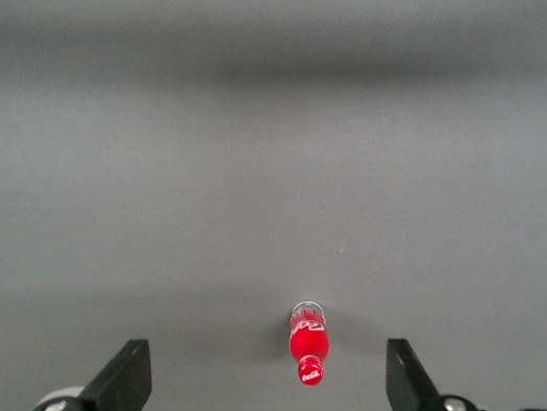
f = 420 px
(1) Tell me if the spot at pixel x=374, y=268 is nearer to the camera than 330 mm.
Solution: Nope.
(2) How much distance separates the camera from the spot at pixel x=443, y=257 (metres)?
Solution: Depth: 0.622 m.
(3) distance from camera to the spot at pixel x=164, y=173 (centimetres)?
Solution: I'd say 63.2 cm.
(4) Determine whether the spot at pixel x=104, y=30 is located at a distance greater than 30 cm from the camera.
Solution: Yep.
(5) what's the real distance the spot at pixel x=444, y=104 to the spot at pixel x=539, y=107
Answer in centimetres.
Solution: My estimate is 13.9 cm.
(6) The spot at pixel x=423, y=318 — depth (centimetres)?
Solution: Roughly 63.3 cm.
